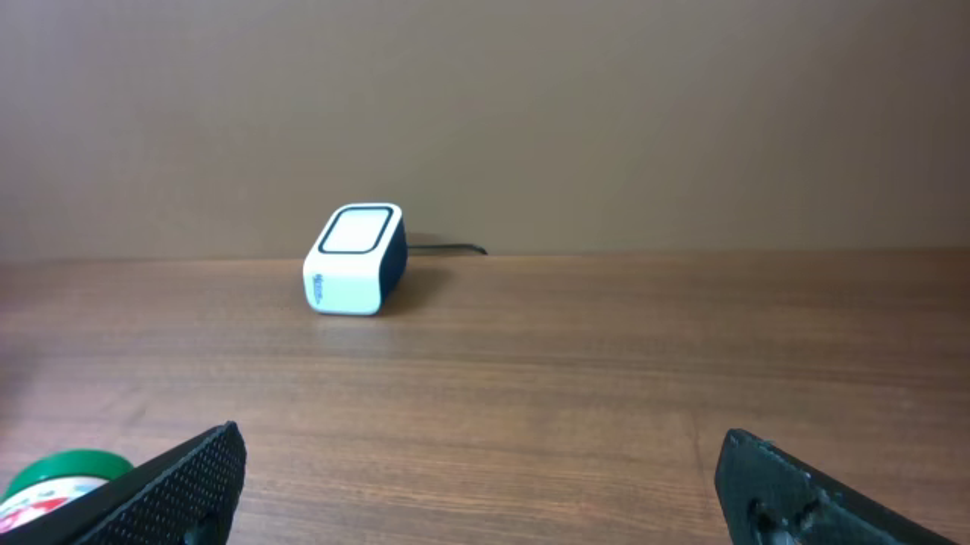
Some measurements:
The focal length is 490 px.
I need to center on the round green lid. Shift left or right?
left
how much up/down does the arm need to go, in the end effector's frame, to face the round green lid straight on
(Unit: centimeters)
down: 14.2
